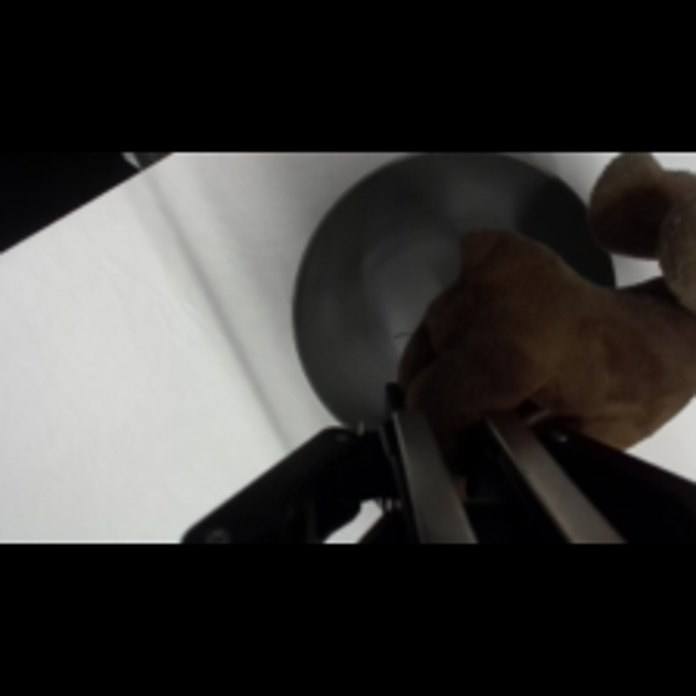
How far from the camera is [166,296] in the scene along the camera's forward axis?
272 millimetres

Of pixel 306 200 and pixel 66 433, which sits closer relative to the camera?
pixel 306 200

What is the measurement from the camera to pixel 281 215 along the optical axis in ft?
0.842

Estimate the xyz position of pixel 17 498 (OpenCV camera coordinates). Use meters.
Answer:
(-0.277, 0.122, 0.313)

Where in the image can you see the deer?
(545,349)

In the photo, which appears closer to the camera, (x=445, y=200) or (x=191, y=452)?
(x=445, y=200)

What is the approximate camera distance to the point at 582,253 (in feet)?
0.680

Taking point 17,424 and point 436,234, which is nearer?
point 436,234

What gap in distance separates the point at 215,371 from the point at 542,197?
0.240m

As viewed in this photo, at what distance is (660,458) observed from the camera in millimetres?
278

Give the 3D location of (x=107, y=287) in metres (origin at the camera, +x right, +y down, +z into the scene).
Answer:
(-0.176, -0.048, 0.273)

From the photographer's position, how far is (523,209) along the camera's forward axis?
0.710 feet

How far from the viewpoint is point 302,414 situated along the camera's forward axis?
0.286 metres

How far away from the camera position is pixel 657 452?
27.7 centimetres

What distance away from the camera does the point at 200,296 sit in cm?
27.1

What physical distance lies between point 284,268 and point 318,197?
0.053 m

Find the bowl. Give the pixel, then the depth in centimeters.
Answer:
[389, 265], 25.4 centimeters

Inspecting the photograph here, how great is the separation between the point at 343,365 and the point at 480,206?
0.129m
